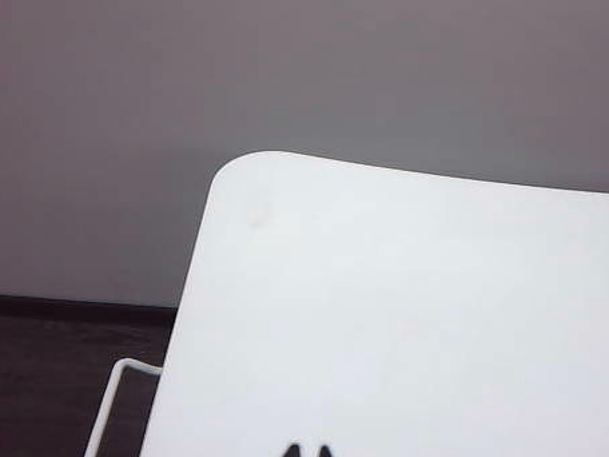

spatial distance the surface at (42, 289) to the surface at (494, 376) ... 1025mm
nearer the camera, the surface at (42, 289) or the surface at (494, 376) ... the surface at (494, 376)
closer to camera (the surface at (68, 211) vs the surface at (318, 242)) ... the surface at (318, 242)
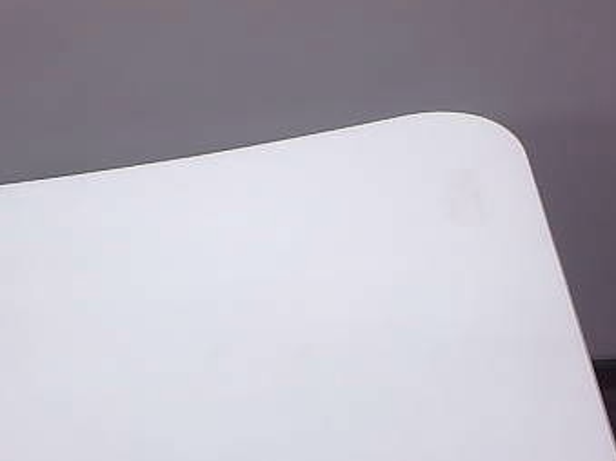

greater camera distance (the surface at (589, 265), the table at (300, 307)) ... the surface at (589, 265)
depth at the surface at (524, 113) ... 835mm
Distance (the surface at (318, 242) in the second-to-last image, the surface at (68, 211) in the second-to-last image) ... 715mm
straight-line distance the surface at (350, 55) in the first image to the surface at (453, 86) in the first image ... 139mm
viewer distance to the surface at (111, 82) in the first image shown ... 832mm
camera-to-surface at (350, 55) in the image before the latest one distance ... 758mm
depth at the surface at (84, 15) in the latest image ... 753mm
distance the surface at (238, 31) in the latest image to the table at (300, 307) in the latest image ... 441mm
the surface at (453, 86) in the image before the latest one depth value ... 770mm
